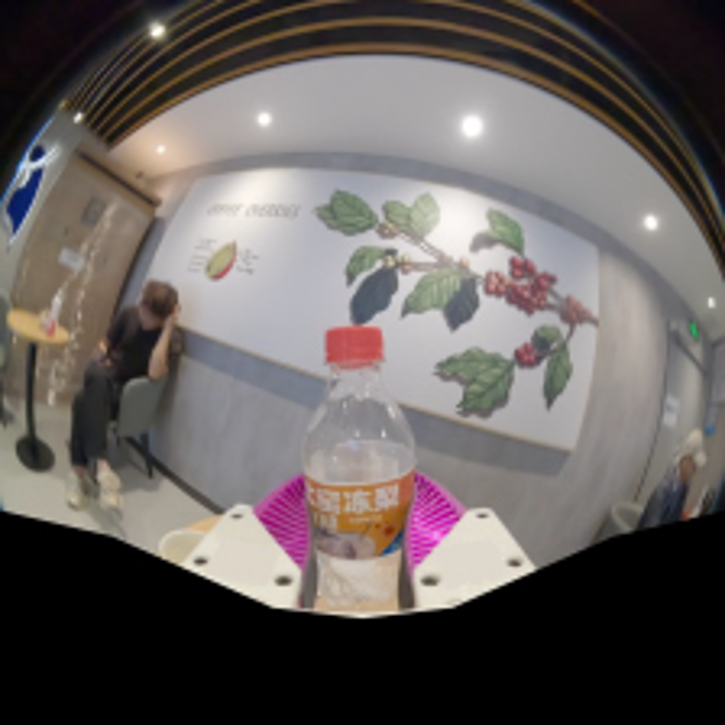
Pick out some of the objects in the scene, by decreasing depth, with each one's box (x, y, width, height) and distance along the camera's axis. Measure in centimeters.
coffee plant wall mural: [317, 191, 282, 227]; 130.9 cm
gray chair: [110, 375, 58, 104]; 117.3 cm

